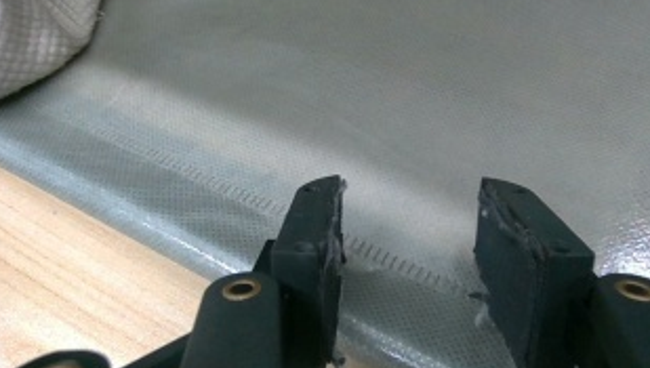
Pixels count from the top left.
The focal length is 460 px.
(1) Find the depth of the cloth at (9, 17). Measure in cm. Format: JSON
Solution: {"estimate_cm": 17.1}
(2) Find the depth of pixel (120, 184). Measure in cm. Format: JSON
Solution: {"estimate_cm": 13.2}
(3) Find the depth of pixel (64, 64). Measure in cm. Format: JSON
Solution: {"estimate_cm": 18.2}
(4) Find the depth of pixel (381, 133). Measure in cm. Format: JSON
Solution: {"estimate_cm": 12.6}
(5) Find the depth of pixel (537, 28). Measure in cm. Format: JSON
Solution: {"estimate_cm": 14.8}
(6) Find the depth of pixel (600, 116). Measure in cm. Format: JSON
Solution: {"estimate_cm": 11.5}
